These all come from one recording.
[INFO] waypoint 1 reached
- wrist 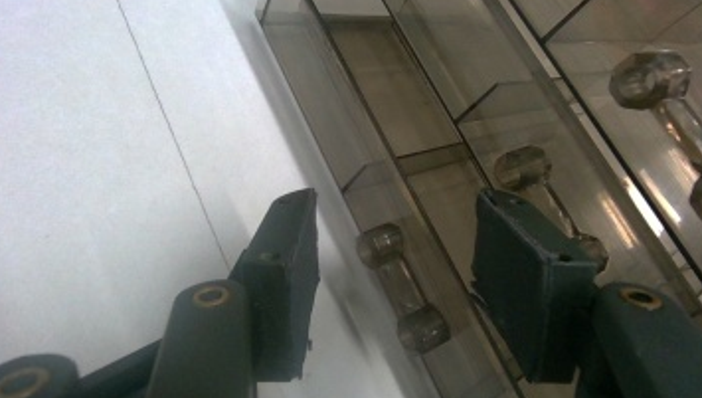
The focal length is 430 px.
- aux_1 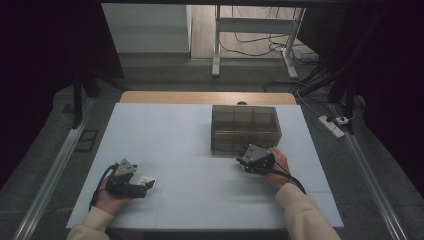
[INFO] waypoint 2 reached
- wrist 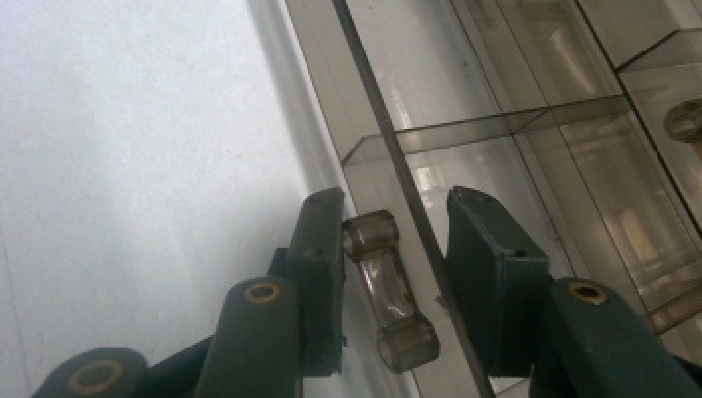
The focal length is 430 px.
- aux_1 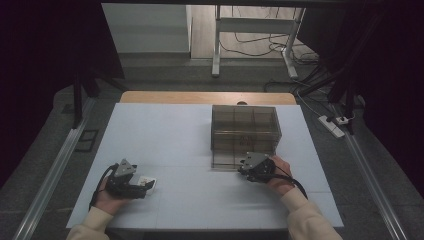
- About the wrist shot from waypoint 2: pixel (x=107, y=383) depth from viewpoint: 5.3 cm
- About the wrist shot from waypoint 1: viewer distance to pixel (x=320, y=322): 12.3 cm
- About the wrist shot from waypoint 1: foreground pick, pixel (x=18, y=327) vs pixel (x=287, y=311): pixel (x=287, y=311)
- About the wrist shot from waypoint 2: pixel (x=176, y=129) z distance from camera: 11.7 cm
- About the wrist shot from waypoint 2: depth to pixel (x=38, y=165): 10.4 cm
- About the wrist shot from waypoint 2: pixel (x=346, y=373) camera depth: 11.0 cm
